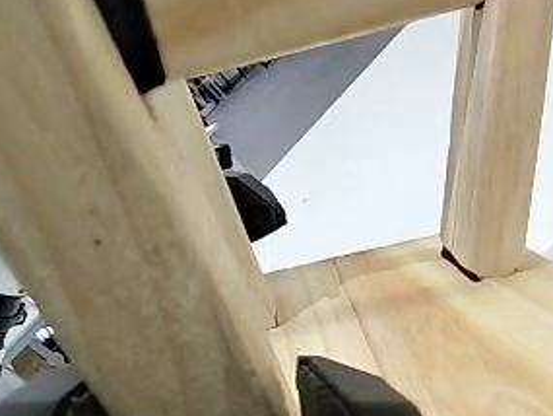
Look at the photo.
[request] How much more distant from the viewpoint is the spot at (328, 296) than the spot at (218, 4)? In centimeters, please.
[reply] 20.2
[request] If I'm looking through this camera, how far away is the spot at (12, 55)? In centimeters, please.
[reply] 6.1
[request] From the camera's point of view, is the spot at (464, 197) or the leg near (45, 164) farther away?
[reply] spot at (464, 197)
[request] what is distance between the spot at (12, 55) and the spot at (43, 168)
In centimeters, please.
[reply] 1.1
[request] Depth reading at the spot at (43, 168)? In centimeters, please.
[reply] 6.5
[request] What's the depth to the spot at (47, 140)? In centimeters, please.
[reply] 6.4
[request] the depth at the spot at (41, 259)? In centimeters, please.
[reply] 6.7
